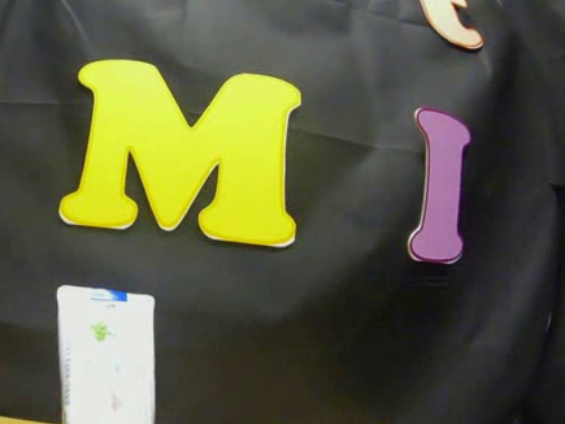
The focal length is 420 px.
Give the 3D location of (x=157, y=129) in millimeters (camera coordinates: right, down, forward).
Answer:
(-173, -140, 579)

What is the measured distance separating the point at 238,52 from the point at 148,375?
0.652 metres

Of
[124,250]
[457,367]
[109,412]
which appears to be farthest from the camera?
[457,367]

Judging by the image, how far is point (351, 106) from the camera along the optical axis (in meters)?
0.715

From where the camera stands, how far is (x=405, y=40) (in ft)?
2.695

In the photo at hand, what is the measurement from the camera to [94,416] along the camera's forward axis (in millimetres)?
101

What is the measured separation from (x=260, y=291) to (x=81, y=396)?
1.649 ft

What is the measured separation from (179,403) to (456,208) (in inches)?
24.55

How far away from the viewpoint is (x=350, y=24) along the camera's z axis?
77.6 cm

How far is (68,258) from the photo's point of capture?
499 millimetres

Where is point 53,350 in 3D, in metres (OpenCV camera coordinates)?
(-0.302, 0.215, 0.471)

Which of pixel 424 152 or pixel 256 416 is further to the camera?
pixel 424 152

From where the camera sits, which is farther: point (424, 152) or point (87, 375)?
point (424, 152)

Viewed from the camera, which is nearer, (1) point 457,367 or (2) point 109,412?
(2) point 109,412

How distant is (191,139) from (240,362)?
14.95 inches

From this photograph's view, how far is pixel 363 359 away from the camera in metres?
0.680

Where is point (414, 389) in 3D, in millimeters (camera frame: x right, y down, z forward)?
(286, 353, 713)

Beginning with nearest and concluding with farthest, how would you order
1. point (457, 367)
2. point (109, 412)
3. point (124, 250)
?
point (109, 412) < point (124, 250) < point (457, 367)

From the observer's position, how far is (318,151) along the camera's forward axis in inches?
26.44

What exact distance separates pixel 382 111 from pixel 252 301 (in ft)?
1.468

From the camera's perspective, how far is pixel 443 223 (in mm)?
741

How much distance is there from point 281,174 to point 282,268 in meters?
0.159

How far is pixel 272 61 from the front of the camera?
68.1 cm
